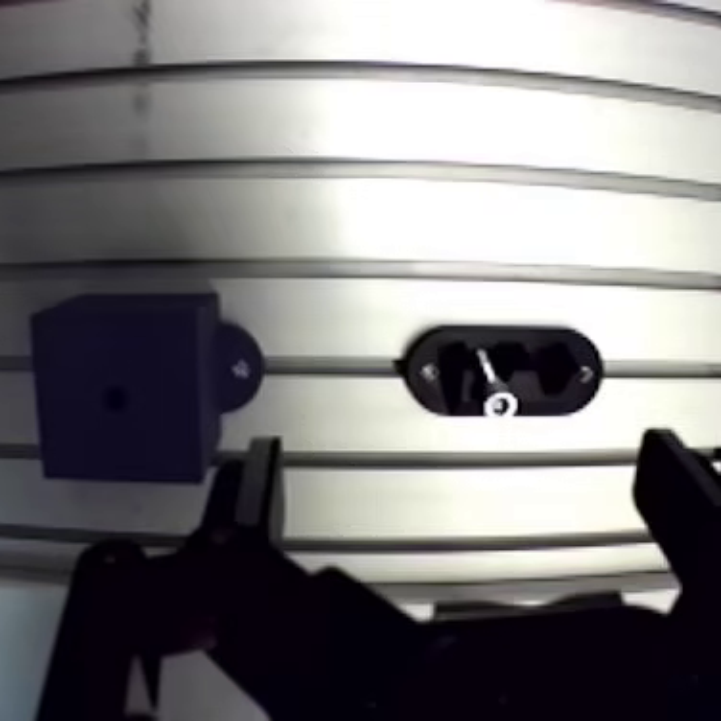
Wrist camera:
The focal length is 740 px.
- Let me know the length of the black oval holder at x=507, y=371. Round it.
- Approximately 4 inches
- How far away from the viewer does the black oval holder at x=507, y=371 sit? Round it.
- Approximately 13 inches
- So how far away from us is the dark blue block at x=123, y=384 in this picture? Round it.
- Approximately 12 inches
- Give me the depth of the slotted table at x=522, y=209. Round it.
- Approximately 14 inches
